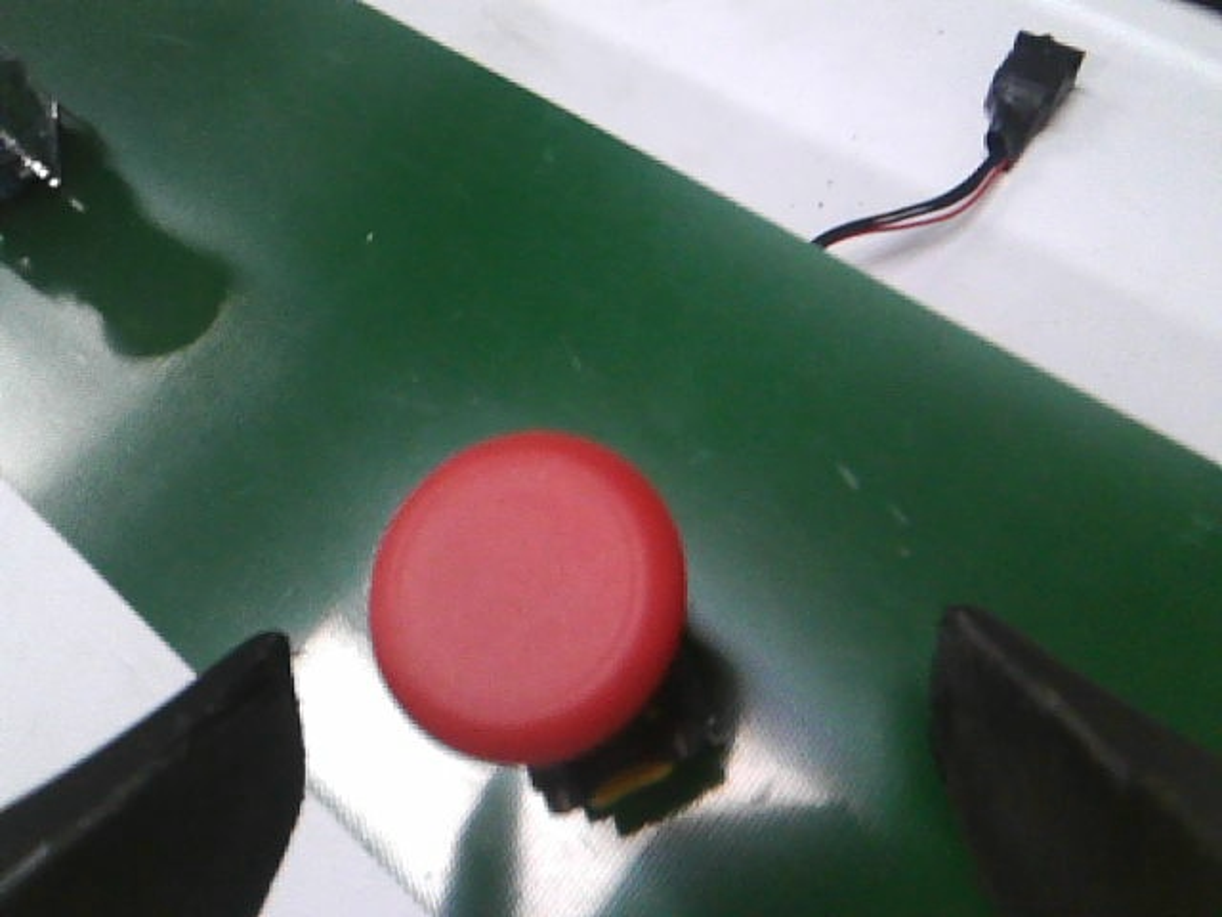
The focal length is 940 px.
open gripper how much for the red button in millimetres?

37

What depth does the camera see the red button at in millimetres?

106

